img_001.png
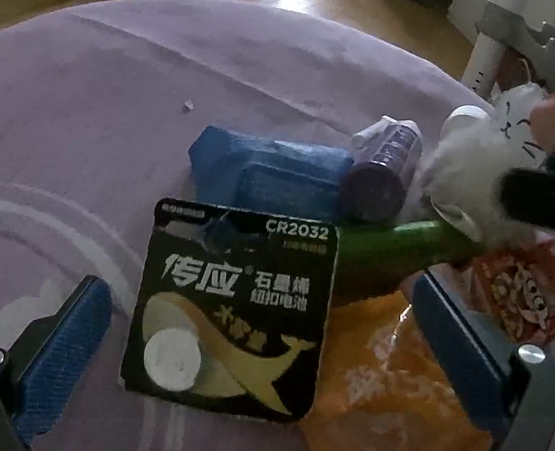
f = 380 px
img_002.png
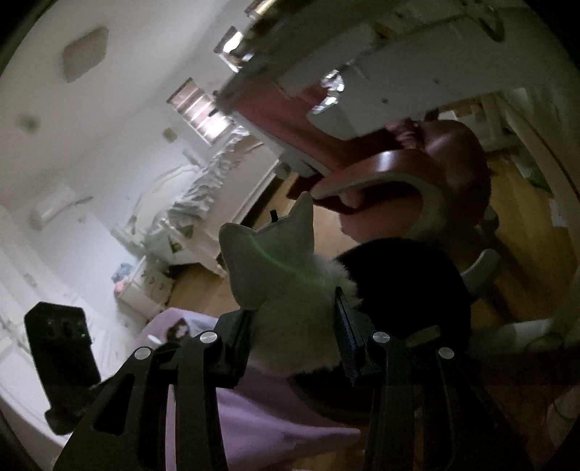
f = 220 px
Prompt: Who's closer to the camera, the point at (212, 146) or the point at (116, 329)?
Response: The point at (116, 329)

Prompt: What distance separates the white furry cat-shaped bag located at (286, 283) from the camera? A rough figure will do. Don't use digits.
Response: Four inches

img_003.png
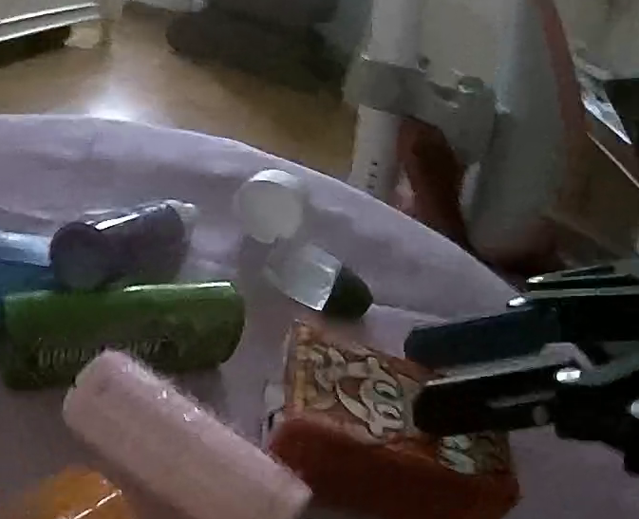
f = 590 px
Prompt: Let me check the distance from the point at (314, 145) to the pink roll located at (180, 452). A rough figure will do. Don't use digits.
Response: Eighty-six inches

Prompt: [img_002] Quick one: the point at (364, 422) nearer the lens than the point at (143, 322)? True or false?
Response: True

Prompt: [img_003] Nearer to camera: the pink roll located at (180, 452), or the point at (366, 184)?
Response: The pink roll located at (180, 452)

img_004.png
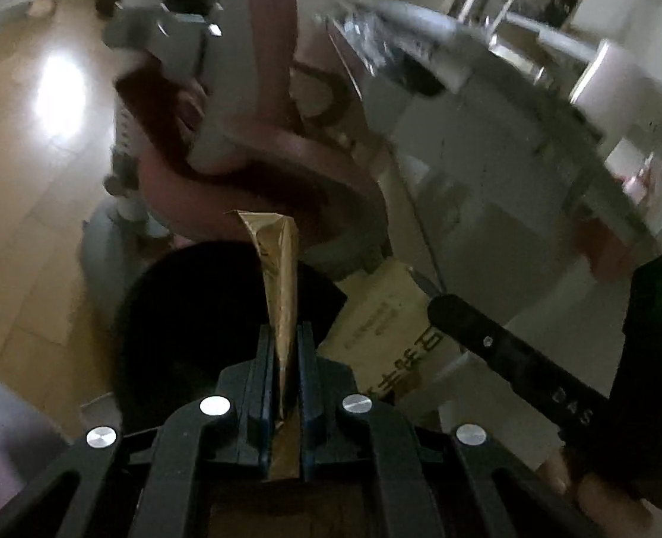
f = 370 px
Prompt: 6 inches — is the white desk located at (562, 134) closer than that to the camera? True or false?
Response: False

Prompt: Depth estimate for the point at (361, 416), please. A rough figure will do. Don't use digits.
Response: Three inches

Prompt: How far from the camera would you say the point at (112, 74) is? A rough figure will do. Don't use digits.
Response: Fifty-two inches

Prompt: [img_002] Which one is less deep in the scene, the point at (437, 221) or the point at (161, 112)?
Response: The point at (437, 221)

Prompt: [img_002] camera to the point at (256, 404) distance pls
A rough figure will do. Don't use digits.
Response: Twelve inches

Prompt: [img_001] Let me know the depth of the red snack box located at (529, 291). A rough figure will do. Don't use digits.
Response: Six inches

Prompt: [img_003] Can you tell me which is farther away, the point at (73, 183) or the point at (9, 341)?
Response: The point at (73, 183)

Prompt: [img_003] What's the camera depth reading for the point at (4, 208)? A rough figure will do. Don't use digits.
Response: Nine inches

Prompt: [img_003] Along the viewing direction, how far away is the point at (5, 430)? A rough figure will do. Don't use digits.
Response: Six inches

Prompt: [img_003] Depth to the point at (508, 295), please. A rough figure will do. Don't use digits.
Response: Fourteen inches

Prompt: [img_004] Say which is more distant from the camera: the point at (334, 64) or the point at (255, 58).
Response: The point at (334, 64)

